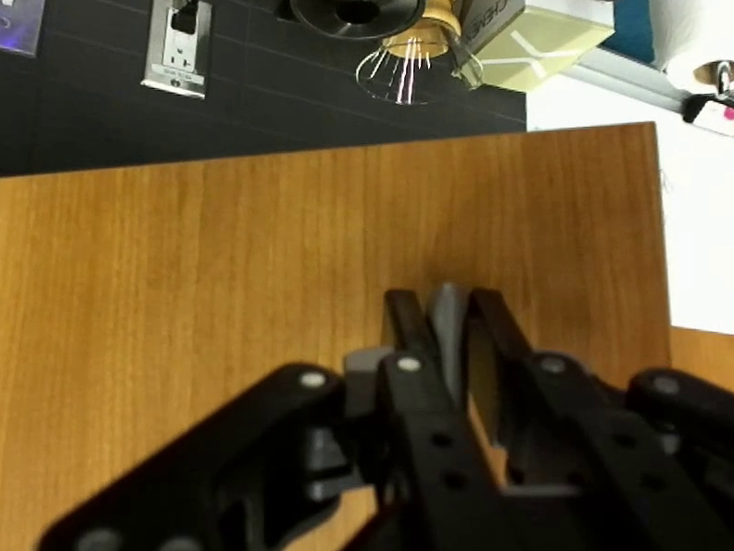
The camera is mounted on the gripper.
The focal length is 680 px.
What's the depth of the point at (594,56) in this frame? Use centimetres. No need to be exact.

approx. 126 centimeters

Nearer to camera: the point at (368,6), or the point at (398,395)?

the point at (398,395)

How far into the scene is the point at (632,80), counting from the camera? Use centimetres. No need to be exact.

approx. 135 centimeters

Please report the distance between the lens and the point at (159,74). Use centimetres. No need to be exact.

approx. 71 centimeters

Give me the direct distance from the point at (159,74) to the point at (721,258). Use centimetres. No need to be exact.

approx. 122 centimeters

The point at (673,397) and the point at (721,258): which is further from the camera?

the point at (721,258)

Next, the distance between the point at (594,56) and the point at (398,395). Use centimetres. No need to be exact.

approx. 128 centimeters

